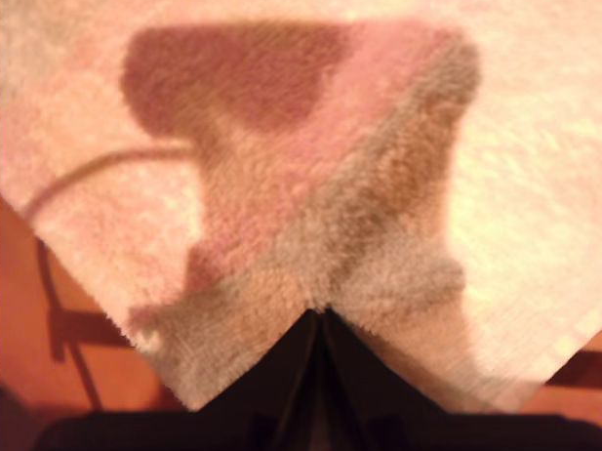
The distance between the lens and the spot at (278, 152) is 121 millimetres.
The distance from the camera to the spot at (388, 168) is 117 millimetres.
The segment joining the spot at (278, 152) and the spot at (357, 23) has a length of 38 millimetres.
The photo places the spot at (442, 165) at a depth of 115 millimetres.
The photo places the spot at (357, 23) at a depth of 111 millimetres.
